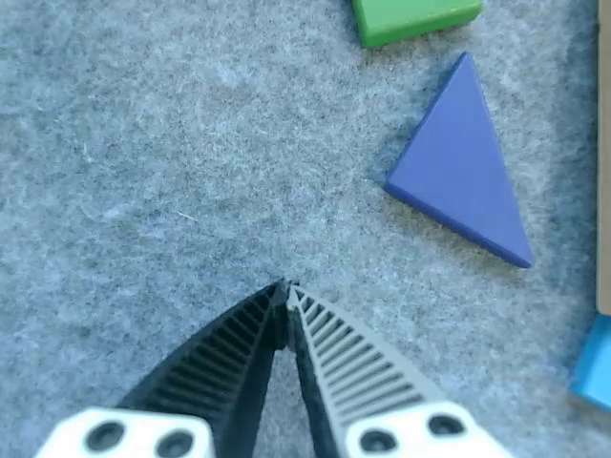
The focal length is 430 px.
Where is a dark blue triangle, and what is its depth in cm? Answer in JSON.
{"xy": [449, 174], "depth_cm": 12.1}
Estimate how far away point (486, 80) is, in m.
0.13
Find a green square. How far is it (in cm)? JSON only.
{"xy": [387, 21], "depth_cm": 12.5}
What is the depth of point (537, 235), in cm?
12.8
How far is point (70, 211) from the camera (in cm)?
13.6
